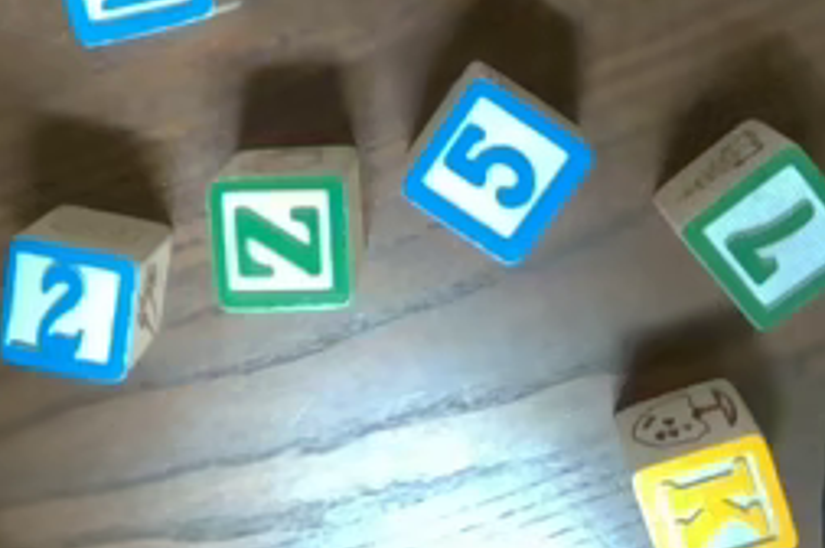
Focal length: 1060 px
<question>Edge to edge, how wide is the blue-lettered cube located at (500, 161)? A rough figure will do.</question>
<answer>That'd be about 32 mm.</answer>
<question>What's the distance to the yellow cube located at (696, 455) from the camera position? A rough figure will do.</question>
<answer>230 mm or so.</answer>
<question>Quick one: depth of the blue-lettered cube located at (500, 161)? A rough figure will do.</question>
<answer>219 mm or so.</answer>
